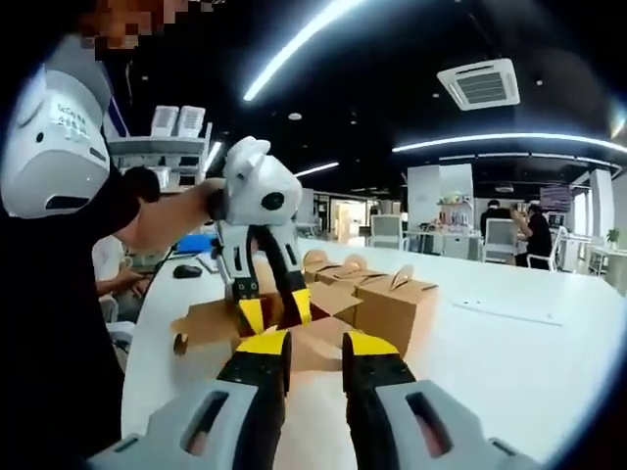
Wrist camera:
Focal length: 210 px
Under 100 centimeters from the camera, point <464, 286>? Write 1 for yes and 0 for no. 1
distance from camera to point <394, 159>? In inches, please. 182.6
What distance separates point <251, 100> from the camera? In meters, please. 2.237
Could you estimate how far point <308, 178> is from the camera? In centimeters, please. 535.9
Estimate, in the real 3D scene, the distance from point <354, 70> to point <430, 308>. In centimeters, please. 253.7
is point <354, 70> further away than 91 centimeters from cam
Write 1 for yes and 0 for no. 1
